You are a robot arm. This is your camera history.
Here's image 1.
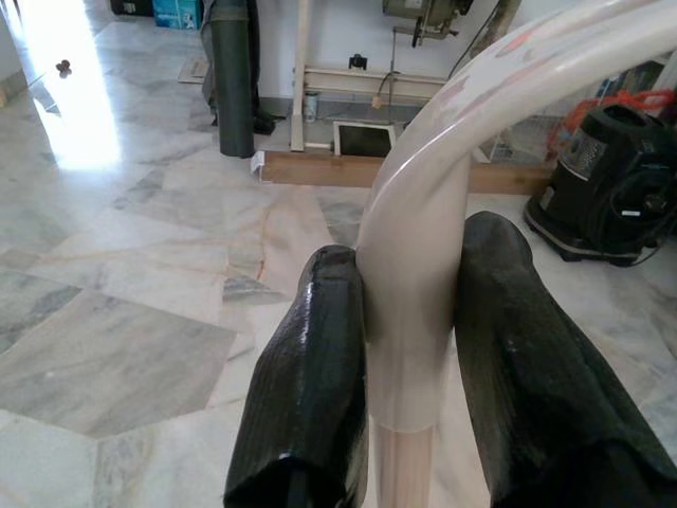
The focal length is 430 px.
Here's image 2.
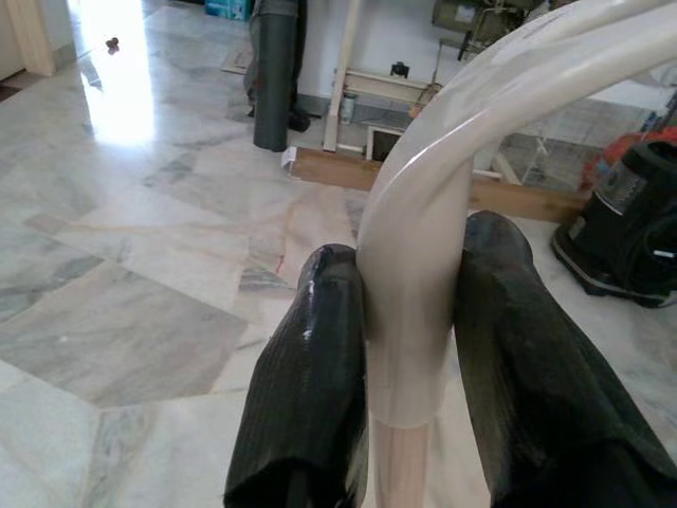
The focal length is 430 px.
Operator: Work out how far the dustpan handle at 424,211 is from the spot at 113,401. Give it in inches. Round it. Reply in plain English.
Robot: It comes to 35 inches.
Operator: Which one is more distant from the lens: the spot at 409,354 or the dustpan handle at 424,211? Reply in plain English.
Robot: The spot at 409,354, I'd say.
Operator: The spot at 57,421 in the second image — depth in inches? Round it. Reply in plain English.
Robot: The camera is 29 inches from the spot at 57,421 in the second image.
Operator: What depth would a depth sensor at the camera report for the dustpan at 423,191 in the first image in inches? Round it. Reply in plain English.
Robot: Close to 3 inches.
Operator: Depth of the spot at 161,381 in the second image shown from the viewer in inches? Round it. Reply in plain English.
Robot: Approximately 33 inches.
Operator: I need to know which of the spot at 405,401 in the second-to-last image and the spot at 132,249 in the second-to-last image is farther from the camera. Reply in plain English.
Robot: The spot at 132,249 in the second-to-last image, I'd say.
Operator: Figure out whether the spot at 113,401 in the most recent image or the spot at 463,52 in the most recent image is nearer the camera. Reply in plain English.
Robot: The spot at 113,401 in the most recent image, I think.
